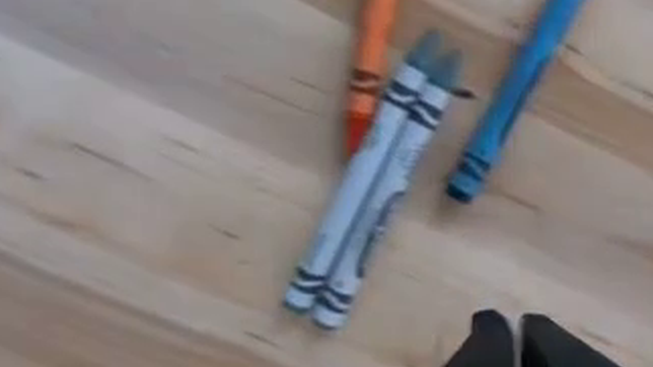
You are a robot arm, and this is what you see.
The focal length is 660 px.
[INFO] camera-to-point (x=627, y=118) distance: 189 millimetres
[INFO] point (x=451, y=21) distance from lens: 191 millimetres
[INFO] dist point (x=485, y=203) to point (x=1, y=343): 151 millimetres
